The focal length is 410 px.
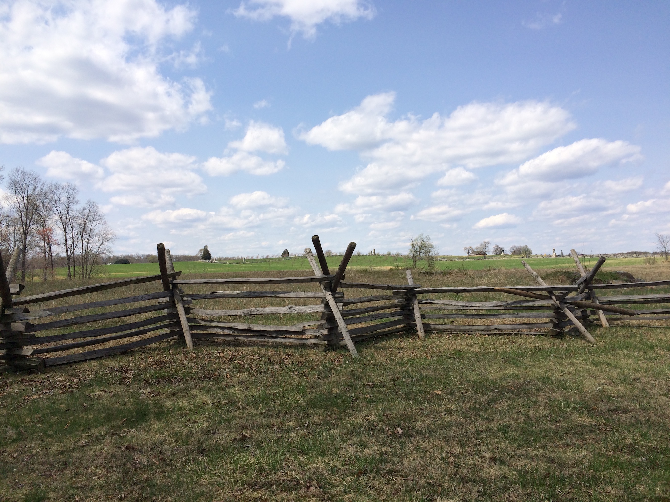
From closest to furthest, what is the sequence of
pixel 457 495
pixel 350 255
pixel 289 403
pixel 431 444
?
pixel 457 495 → pixel 431 444 → pixel 289 403 → pixel 350 255

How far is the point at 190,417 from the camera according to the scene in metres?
5.41

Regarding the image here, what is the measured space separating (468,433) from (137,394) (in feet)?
15.8

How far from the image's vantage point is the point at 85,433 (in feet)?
16.5

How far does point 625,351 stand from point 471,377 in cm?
394

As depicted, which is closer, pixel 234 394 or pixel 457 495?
pixel 457 495

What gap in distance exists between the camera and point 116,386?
22.0 ft

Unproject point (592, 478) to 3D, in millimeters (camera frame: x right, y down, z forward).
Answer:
(2320, 2052, 3717)

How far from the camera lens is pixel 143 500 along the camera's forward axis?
358 cm

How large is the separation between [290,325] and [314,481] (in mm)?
6103

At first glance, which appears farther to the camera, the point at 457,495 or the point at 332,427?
the point at 332,427

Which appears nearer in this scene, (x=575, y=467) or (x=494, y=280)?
(x=575, y=467)

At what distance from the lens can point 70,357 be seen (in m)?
8.16

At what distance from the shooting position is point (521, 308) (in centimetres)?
1290

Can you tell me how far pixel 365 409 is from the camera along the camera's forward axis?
5473 millimetres

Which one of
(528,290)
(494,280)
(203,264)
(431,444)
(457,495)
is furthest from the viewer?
(203,264)

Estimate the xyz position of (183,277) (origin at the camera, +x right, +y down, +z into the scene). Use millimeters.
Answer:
(-11023, 1941, 30094)

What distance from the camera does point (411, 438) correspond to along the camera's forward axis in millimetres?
4562

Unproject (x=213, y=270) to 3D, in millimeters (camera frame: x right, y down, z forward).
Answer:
(-14208, 2332, 48312)

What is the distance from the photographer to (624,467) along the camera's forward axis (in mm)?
3896

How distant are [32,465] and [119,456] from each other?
86 cm

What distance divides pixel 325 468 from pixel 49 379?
19.1 ft

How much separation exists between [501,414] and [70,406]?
5.88m
